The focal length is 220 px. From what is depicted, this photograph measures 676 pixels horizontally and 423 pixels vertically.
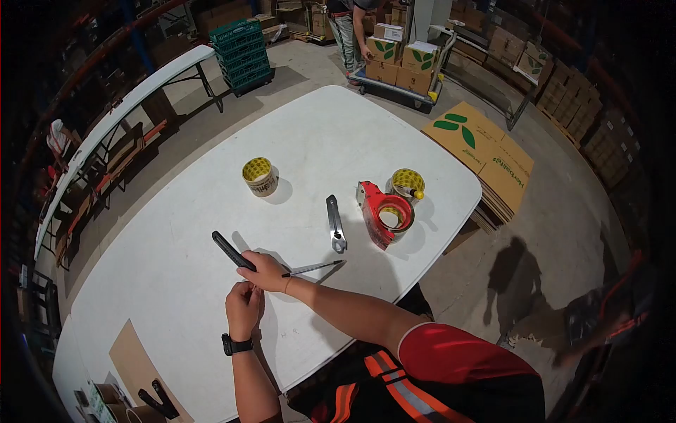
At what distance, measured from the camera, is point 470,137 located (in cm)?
68.9

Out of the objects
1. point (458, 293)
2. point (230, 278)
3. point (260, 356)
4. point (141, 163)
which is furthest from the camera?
point (141, 163)

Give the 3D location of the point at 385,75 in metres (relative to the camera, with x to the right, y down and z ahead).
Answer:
(0.520, -1.383, 1.799)

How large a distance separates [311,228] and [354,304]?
0.213 metres

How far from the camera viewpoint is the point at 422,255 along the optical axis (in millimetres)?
469

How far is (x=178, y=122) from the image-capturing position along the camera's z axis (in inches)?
75.88

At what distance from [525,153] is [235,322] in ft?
4.048

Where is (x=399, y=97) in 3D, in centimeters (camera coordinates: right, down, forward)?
(66.5, -118.1, 188.3)

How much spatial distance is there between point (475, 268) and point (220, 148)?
1556 millimetres

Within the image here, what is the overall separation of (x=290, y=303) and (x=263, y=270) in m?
0.098

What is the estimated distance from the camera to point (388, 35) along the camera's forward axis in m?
1.471

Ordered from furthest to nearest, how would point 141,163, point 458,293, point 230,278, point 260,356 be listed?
1. point 141,163
2. point 458,293
3. point 230,278
4. point 260,356

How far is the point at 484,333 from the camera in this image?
0.934 meters

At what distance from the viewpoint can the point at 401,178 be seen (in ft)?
1.732

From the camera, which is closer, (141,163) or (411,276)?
(411,276)

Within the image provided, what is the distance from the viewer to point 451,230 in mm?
493

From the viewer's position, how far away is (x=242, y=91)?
213.0cm

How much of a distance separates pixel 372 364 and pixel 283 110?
842 mm

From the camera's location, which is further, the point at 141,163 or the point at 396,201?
the point at 141,163

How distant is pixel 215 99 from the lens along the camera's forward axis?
202.1 centimetres

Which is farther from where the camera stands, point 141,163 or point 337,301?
point 141,163

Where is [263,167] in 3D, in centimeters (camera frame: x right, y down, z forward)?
(-19.3, -12.9, 56.4)

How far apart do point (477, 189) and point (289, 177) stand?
1.857ft
